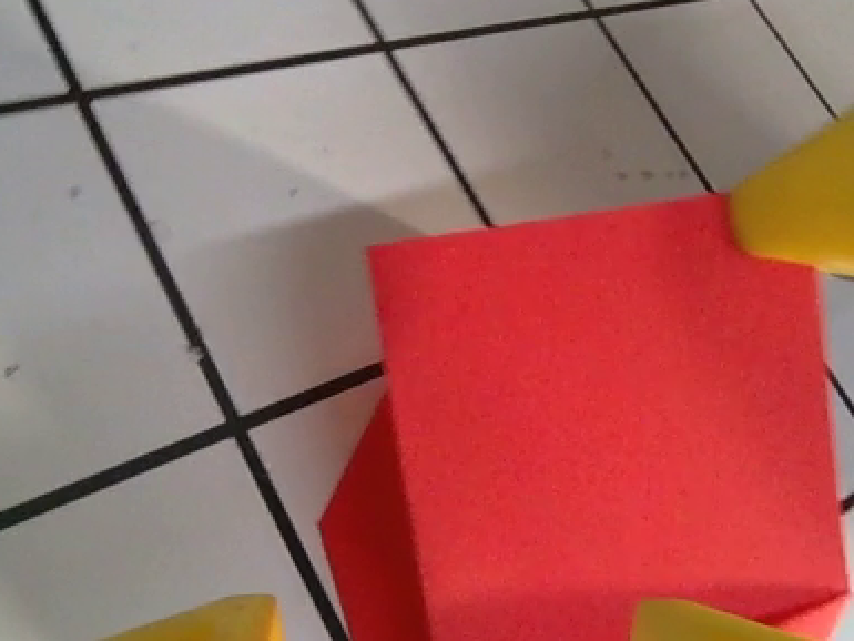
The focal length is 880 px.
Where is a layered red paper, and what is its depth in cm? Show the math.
Pixel: (595, 438)
Endpoints: (329, 557), (837, 507)
Apparent span = sqrt((837 - 329)^2 + (557 - 507)^2) = 510 px
Actual span: about 11.7 cm
Depth = focal length * actual span / apparent span = 880 * 11.7 / 510 = 20.2 cm
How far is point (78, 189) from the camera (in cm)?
22.2
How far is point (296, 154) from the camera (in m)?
0.255
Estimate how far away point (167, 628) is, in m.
0.082
